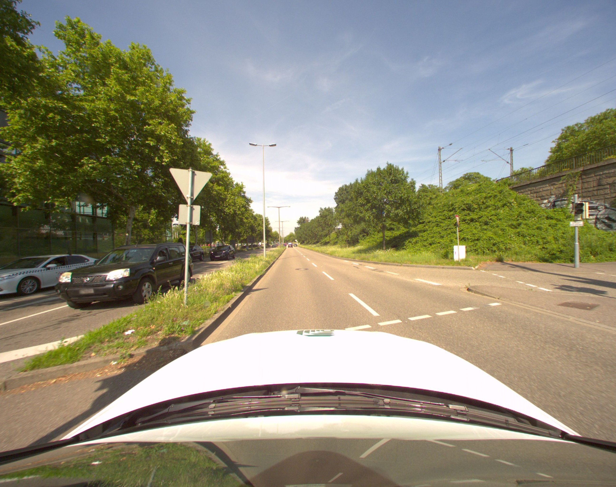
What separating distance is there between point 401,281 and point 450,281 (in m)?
1.81

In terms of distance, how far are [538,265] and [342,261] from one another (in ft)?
38.7

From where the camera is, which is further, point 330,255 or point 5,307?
point 330,255

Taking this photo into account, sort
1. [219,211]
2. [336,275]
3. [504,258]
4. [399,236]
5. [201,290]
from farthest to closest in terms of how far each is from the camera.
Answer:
[219,211], [399,236], [504,258], [336,275], [201,290]

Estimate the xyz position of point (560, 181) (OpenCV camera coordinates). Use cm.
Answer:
(1890, -460, 1758)

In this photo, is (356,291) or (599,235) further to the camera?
(599,235)

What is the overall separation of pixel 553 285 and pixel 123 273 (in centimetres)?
1239

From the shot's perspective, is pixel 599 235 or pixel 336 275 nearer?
pixel 336 275

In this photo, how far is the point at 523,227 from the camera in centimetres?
1691

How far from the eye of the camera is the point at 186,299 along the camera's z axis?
4774 millimetres

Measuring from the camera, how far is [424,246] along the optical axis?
776 inches

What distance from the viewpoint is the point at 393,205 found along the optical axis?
790 inches

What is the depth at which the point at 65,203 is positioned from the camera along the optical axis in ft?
60.8

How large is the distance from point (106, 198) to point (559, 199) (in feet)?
126

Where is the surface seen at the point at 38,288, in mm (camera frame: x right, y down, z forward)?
(-10642, 1762, 8955)

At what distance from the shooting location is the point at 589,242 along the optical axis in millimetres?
12636

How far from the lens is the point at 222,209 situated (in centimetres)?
3294

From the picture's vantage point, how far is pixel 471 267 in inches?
486

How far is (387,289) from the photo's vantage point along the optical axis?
7143 mm

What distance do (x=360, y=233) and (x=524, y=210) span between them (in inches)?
947

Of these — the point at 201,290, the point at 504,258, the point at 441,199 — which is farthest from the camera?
the point at 441,199

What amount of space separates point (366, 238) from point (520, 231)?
20.4 m

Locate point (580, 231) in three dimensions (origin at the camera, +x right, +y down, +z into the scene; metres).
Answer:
(17.84, -0.68, 15.34)
